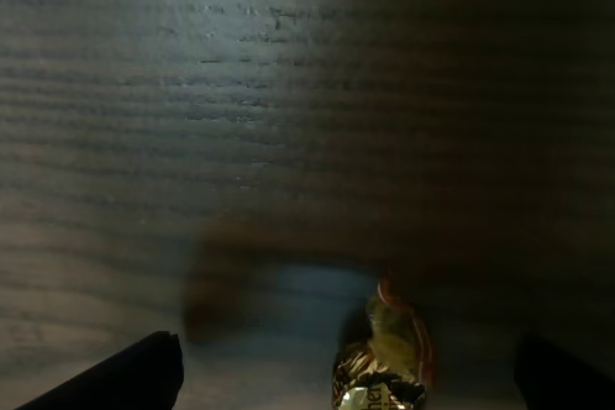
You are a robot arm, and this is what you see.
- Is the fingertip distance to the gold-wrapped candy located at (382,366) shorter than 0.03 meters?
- Yep
